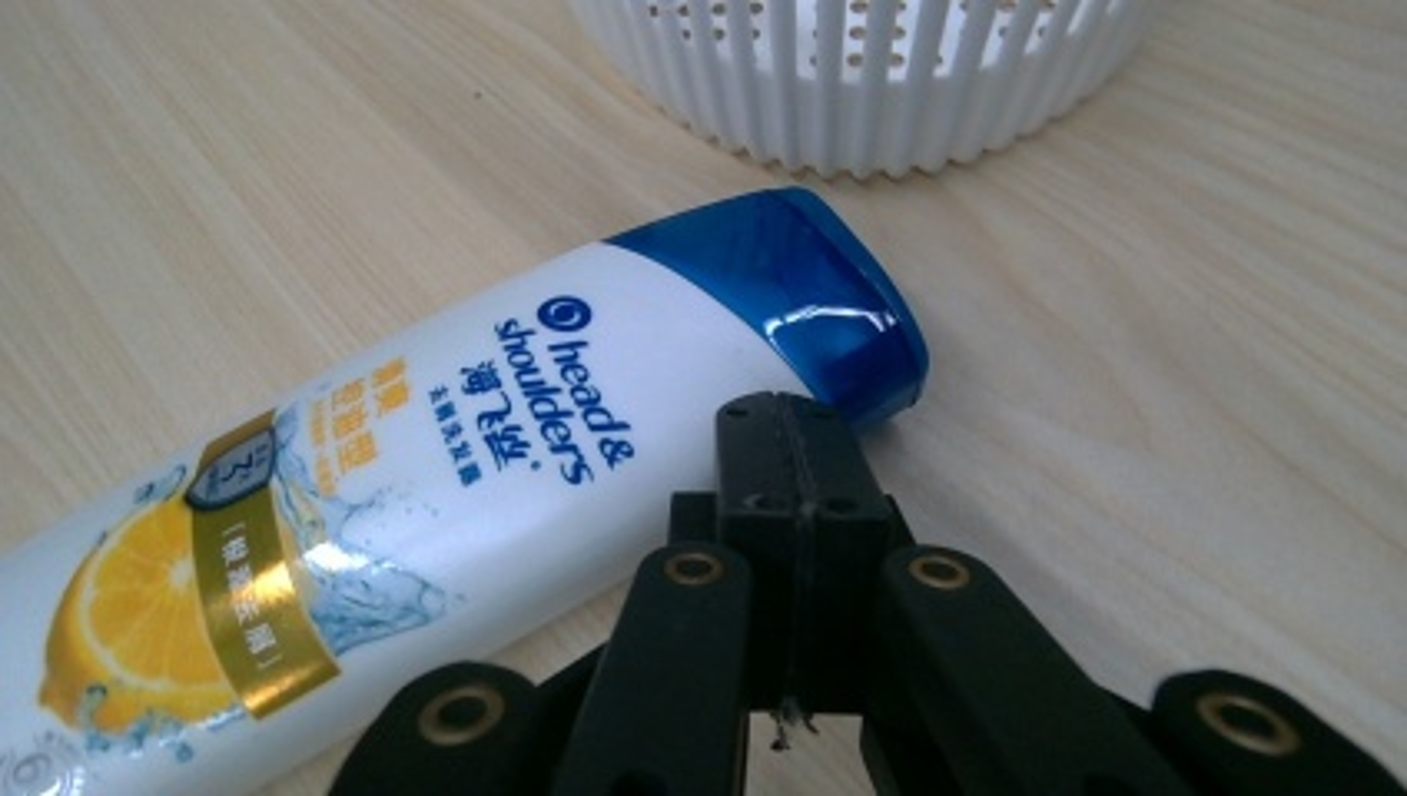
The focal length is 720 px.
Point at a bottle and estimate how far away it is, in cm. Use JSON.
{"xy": [360, 538], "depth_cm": 10.7}
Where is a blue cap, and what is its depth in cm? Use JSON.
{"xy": [764, 247], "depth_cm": 11.6}
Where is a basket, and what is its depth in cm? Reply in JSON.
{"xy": [861, 87], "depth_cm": 12.7}
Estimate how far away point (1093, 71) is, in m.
0.141
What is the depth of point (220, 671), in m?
0.104
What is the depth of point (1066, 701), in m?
0.053
